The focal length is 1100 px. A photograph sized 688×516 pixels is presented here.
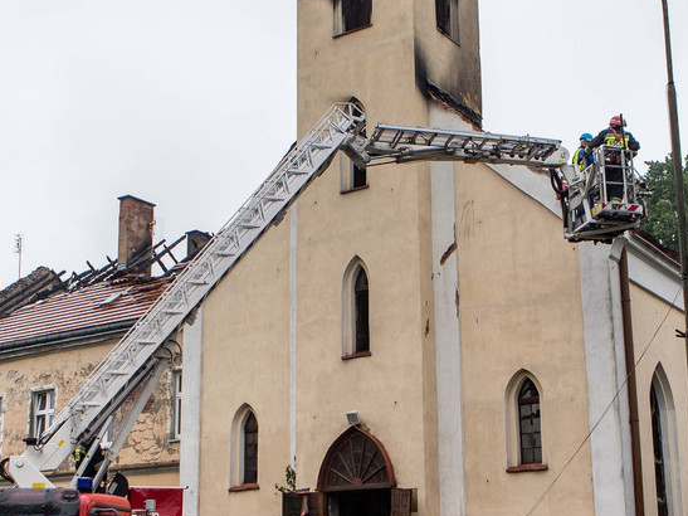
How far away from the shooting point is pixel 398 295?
20636mm

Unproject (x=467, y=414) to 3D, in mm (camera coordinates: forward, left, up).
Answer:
(19570, -2222, -2818)

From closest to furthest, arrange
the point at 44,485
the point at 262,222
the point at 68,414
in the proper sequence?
the point at 44,485
the point at 68,414
the point at 262,222

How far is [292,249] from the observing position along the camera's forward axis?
2275 centimetres

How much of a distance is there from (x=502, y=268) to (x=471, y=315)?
103 cm

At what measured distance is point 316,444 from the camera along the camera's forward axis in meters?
21.1

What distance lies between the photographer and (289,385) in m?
21.8

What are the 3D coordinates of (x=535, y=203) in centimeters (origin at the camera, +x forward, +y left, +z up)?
(1965, -345, 99)

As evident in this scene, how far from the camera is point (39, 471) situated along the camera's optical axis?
45.0ft

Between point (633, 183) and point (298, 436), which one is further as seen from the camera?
point (298, 436)

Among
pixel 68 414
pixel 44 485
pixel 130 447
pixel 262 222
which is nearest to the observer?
pixel 44 485

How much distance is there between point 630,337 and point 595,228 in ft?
6.81

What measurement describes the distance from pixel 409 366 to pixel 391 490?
2.26m

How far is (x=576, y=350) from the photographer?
18545 millimetres

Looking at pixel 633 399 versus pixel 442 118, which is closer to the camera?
pixel 633 399

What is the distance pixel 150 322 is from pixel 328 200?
5306mm

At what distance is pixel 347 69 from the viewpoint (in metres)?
22.8

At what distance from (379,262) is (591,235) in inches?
189

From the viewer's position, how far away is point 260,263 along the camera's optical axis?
76.1ft

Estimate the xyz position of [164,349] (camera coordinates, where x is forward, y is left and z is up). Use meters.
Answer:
(18.73, 3.03, -1.55)

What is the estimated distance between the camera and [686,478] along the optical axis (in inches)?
786

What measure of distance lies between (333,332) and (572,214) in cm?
558
